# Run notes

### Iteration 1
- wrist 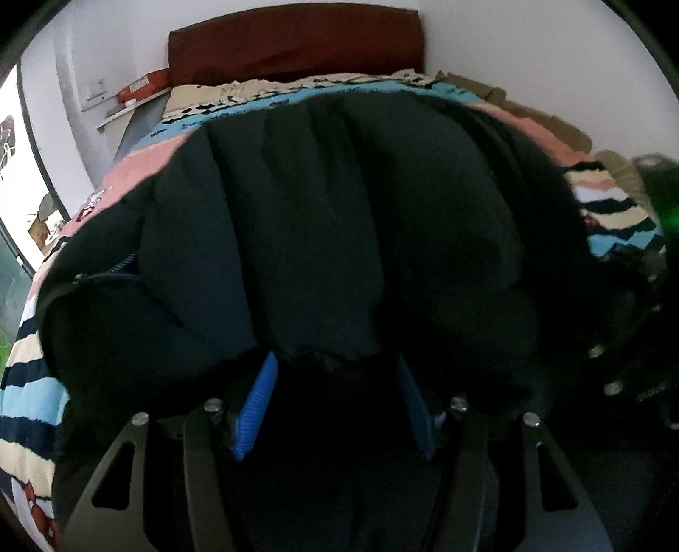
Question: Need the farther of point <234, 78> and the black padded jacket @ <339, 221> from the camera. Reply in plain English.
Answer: It would be point <234, 78>.

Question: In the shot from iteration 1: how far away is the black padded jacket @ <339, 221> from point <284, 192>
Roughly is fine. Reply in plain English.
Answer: approx 0.03 metres


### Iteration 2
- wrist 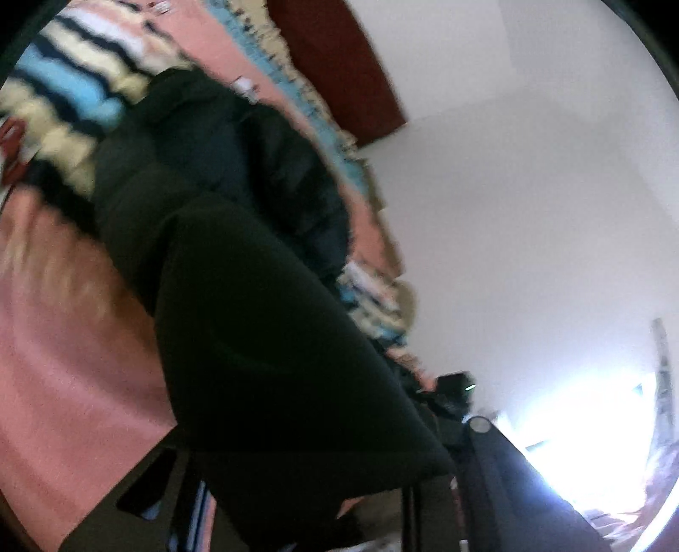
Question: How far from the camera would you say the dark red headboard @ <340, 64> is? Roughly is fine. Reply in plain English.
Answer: About 1.21 metres.

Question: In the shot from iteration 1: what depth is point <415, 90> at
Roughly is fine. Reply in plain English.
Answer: 0.88 metres.

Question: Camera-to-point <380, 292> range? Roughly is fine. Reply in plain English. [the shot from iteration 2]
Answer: Its depth is about 1.00 metres.

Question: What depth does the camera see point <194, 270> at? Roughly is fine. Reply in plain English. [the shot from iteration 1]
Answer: Close to 0.11 metres.

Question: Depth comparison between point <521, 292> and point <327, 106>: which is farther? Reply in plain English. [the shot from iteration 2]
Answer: Point <327, 106> is further away.

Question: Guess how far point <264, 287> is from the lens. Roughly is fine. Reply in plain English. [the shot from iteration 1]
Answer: Maybe 0.12 metres.

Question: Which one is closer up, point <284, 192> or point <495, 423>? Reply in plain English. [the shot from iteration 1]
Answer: That would be point <495, 423>.

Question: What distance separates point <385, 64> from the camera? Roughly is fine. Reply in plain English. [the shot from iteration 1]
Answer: Looks like 1.09 metres.

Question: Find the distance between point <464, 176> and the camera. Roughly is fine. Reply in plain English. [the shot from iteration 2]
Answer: The depth is 1.32 metres.

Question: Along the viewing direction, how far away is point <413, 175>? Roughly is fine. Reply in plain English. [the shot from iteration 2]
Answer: It's roughly 1.50 metres from the lens.

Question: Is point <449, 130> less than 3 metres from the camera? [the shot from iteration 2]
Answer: Yep

